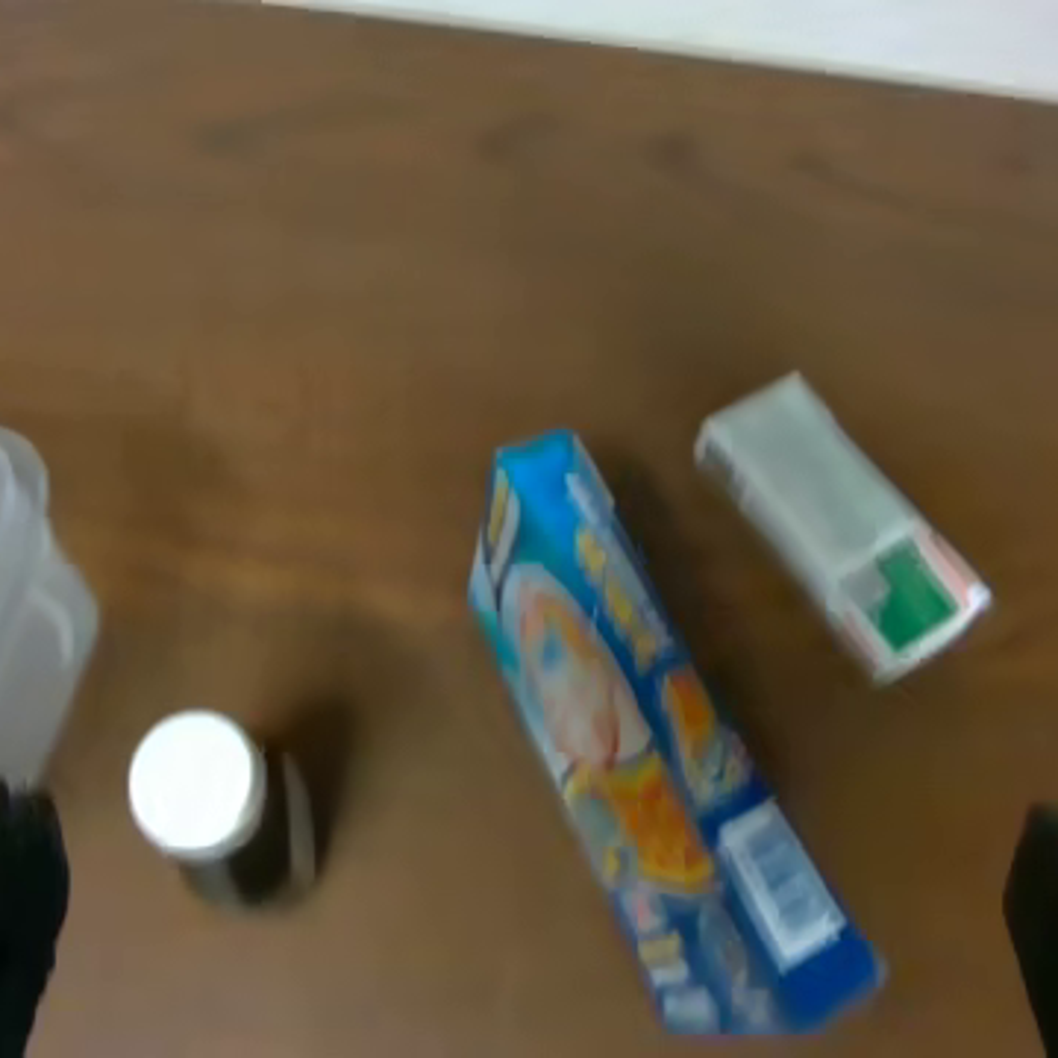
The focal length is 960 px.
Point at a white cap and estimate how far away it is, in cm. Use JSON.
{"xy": [195, 783], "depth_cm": 22.8}
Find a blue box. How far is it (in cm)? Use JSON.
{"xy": [756, 956], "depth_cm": 23.6}
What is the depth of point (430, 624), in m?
0.37
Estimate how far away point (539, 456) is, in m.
0.28
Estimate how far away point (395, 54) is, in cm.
50.9
